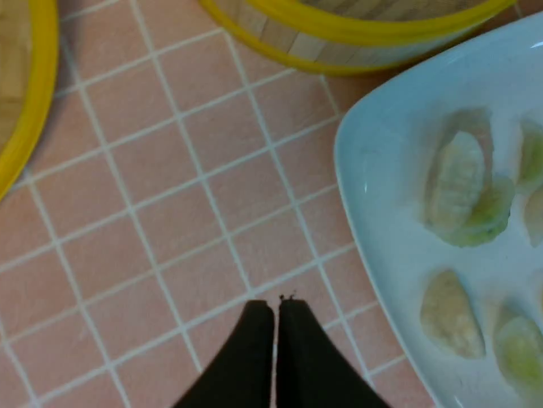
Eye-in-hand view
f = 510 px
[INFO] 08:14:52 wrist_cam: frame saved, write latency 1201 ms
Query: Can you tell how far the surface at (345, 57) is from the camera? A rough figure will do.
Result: 30 cm
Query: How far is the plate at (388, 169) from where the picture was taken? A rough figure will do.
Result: 33 cm
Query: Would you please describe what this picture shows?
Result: A dark gripper points over a pinkish tiled surface, with a pale plate of dumpling-like food on the right and parts of round, yellow-rimmed containers at the top and left.
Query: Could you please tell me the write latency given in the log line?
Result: The write latency was 1201 ms.
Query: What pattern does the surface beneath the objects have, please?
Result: A grid of tiles with pale lines
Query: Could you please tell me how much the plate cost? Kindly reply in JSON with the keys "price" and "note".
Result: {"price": null, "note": "The price can't be told from the photo."}
